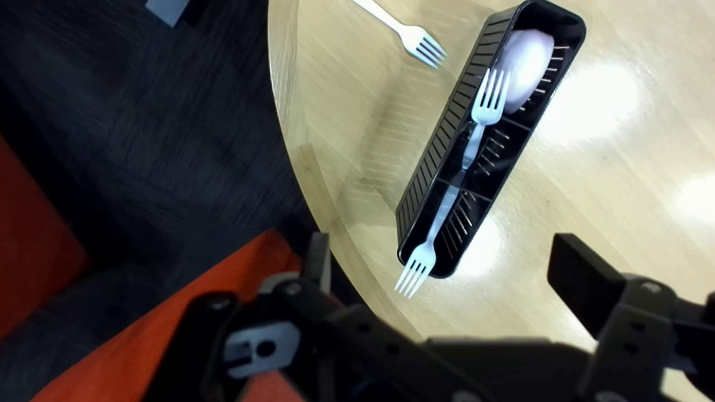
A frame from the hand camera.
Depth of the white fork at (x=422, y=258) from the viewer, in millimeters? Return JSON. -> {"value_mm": 391}
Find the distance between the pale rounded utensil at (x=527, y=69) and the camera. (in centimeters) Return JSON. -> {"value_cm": 36.8}
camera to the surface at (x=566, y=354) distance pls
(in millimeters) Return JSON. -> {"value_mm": 92}
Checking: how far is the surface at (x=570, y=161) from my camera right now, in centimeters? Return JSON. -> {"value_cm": 48.4}
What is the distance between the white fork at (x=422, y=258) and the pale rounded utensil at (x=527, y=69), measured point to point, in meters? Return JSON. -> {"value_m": 0.197}
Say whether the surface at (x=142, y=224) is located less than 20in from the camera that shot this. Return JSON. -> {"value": false}
